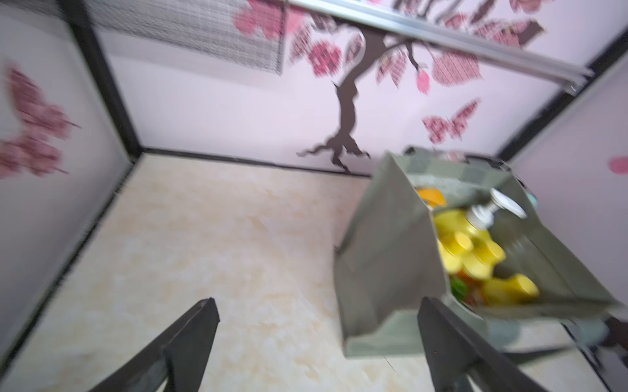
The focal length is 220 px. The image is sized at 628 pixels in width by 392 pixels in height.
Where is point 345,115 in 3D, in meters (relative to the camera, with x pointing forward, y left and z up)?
(0.648, -0.086, 0.200)

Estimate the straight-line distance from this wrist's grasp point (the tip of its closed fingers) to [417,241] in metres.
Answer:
0.218

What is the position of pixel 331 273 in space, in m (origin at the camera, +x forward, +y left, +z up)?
(0.506, -0.034, -0.184)

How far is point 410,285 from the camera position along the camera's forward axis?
0.879 ft

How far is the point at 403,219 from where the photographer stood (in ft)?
1.002

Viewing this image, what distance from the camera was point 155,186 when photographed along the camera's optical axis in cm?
54.0

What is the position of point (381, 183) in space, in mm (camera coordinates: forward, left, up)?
(362, -107, 7)

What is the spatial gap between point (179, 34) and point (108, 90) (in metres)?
0.210

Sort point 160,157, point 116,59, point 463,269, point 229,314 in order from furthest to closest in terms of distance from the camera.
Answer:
point 160,157 > point 116,59 > point 229,314 > point 463,269

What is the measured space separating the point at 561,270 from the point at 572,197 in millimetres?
541

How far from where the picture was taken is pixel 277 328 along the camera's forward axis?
1.353 feet

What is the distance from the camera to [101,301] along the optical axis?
37.8 centimetres

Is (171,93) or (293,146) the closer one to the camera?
(171,93)

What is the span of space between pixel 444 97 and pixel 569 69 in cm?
31.9

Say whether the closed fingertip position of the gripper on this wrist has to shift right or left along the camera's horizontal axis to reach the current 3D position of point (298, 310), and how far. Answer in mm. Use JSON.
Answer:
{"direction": "left", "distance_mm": 37}

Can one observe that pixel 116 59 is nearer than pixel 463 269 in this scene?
No

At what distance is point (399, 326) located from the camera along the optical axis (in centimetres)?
29.0

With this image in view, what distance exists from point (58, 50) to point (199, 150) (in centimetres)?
31.7

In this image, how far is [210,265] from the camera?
0.454 meters

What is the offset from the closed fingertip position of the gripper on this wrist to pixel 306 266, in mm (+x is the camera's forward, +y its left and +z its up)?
(407, 24, -118)

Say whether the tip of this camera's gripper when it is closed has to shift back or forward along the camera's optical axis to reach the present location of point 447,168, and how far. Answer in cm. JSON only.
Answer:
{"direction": "forward", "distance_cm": 28.0}

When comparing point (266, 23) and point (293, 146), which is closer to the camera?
point (266, 23)

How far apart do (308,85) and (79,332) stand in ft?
2.063

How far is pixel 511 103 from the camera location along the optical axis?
27.01 inches

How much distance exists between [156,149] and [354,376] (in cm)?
72.3

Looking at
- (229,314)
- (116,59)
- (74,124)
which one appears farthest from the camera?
(116,59)

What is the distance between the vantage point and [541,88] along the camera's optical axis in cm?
66.0
